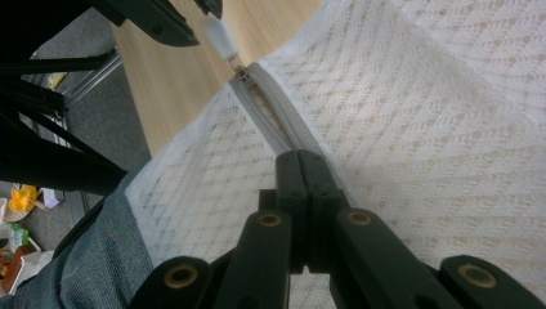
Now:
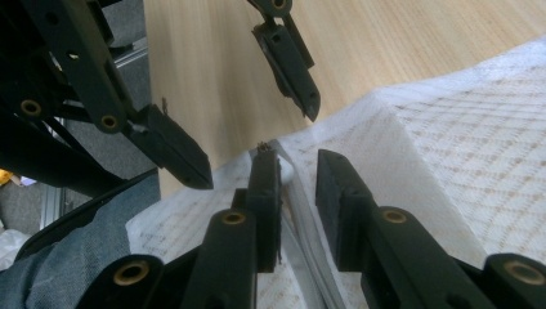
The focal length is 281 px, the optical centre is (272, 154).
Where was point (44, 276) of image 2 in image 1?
[70, 268]
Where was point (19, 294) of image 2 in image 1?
[52, 290]
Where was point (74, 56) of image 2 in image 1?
moved
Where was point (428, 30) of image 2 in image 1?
out of view
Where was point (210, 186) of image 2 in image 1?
moved
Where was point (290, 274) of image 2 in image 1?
hidden
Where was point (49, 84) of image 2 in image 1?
moved
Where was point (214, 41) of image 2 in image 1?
out of view
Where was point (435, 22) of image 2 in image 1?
out of view
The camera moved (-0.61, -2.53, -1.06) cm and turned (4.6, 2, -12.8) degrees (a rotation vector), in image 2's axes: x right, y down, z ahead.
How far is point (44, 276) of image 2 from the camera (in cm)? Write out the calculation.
In image 1: (70, 268)
Lens distortion: small
Without the rotation = (70, 268) rotated by (-4.6, -2, 12.8) degrees = (24, 246)
Disparity in y = 246 - 276 = -30 px
Pixels from centre = 246 - 154 = 92 px
Depth = (focal length · move down - pixels from centre · move ahead) / disparity = (281 · (-2.53) - 92 · (-1.06)) / (-30) = (-710.93 - (-97.52)) / (-30) = -613.41 / (-30) = 20.4 cm
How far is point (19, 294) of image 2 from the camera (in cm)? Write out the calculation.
In image 1: (52, 290)
Lens distortion: small
Without the rotation = (52, 290) rotated by (-4.6, -2, 12.8) degrees = (-2, 266)
Disparity in y = 266 - 294 = -28 px
Pixels from centre = 266 - 154 = 112 px
Depth = (focal length · move down - pixels from centre · move ahead) / disparity = (281 · (-2.53) - 112 · (-1.06)) / (-28) = (-710.93 - (-118.72)) / (-28) = -592.21 / (-28) = 21.2 cm
